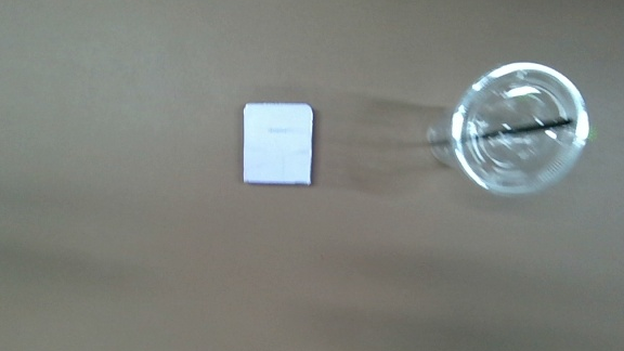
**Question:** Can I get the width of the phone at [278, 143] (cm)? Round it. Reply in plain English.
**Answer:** The span of the phone at [278, 143] from edge to edge is 8 cm.

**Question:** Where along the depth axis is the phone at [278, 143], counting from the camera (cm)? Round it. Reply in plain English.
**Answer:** In this image, the depth of the phone at [278, 143] is roughly 46 cm.

